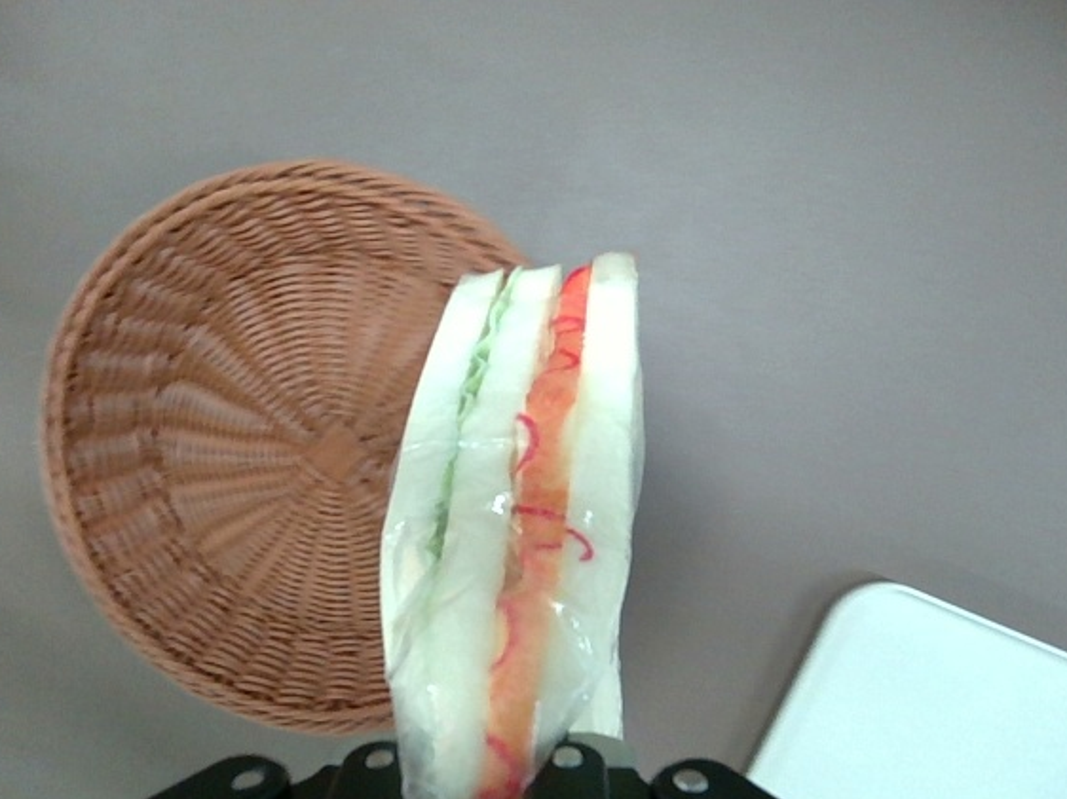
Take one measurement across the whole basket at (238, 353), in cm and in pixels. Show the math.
True size ~ 28.2 cm
Opposite edges: (178, 681), (328, 161)
Size in the image = sqrt((328 - 178)**2 + (681 - 161)**2) = 541 px
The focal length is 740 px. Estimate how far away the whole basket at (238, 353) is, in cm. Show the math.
Distance = focal length * true size / size in the image = 740 * 28.2 / 541 = 38.6 cm
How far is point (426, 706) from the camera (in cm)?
11.8
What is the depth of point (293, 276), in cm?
39.7
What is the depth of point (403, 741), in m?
0.12
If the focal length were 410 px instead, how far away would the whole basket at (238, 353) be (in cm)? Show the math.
Distance = focal length * true size / size in the image = 410 * 28.2 / 541 = 21.4 cm
